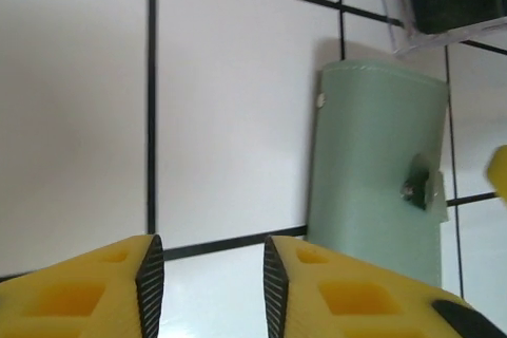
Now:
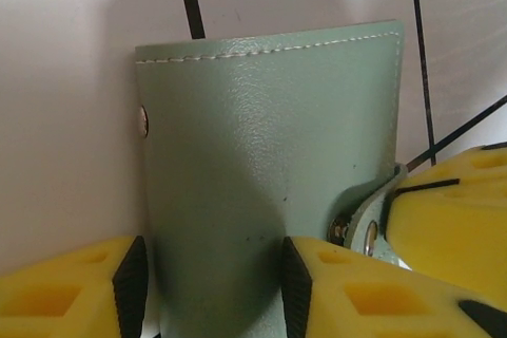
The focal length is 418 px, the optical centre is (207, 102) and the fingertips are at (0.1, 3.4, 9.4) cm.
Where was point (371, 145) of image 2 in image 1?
[427, 150]
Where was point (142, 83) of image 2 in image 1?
[325, 81]
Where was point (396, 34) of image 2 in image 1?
[442, 89]
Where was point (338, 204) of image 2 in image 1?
[409, 172]
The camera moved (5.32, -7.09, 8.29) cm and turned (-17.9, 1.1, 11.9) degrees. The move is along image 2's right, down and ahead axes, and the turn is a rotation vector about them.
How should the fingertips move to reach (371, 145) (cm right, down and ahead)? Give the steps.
Match in image 1: (427, 150)
Lens distortion: small
Corrected for the turn = (427, 150) rotated by (17.9, -1.1, -11.9) degrees = (415, -28)
Disparity in y = -28 − 145 = -173 px
Pixels from centre = -28 − 102 = -130 px
Depth = (focal length × move down − pixels from centre × move ahead) ÷ disparity = (418 × (-7.09) − (-130) × 8.29) ÷ (-173) = (-2963.62 − (-1077.7)) ÷ (-173) = -1885.92 ÷ (-173) = 10.9 cm
Right of the camera = (x − centre x) × depth ÷ focal length = (371 − 207) × 10.9 ÷ 418 = 4.3 cm
Down from the camera = (y − centre y) × depth ÷ focal length = (145 − 102) × 10.9 ÷ 418 = 1.1 cm
Offset = (right, down, depth) − fingertips = (4.3, 1.1, 10.9) − (0.1, 3.4, 9.4) = (4.2, -2.3, 1.5) cm
If I closed now, would that point be between the fingertips? no
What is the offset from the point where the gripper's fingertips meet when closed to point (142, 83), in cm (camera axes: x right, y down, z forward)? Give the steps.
Match in image 1: (325, 81)
Lens distortion: small
Corrected for the turn = (325, 81) rotated by (17.9, -1.1, -11.9) degrees = (304, -81)
Disparity in y = -81 − 83 = -164 px
Pixels from centre = -81 − 102 = -183 px
Depth = (focal length × move down − pixels from centre × move ahead) ÷ disparity = (418 × (-7.09) − (-183) × 8.29) ÷ (-164) = (-2963.62 − (-1517.07)) ÷ (-164) = -1446.55 ÷ (-164) = 8.8 cm
Right of the camera = (x − centre x) × depth ÷ focal length = (142 − 207) × 8.8 ÷ 418 = -1.4 cm
Down from the camera = (y − centre y) × depth ÷ focal length = (83 − 102) × 8.8 ÷ 418 = -0.4 cm
Offset = (right, down, depth) − fingertips = (-1.4, -0.4, 8.8) − (0.1, 3.4, 9.4) = (-1.5, -3.8, -0.6) cm
If I closed now, would that point be between the fingertips? no
